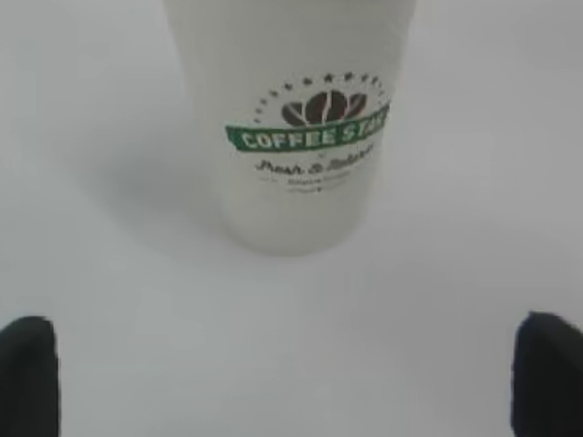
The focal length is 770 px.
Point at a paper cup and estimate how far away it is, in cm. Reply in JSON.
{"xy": [299, 54], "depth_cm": 20.9}
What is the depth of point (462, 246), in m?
0.280
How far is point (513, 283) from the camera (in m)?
0.267
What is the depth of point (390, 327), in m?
0.253
